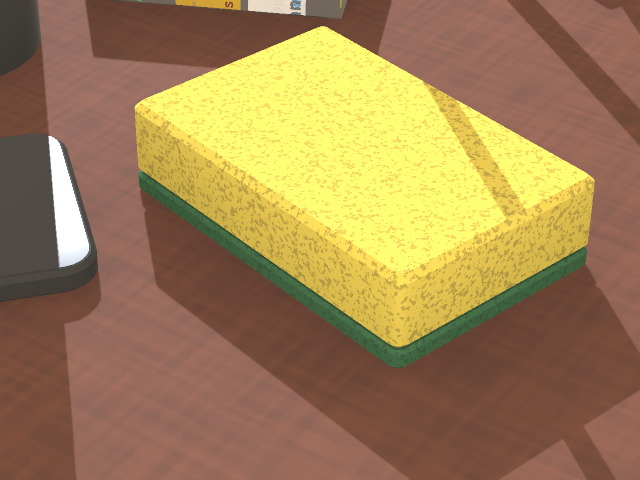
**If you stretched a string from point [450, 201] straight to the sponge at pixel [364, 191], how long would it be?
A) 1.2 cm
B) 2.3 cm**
B)

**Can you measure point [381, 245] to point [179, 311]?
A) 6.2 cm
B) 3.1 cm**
A)

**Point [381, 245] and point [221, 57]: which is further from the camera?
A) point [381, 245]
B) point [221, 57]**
B)

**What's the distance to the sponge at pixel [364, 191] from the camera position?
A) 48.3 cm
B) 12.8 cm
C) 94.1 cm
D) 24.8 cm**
A)

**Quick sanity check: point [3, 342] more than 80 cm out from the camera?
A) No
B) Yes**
A)

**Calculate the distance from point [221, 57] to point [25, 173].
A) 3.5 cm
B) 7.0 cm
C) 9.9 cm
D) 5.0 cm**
C)

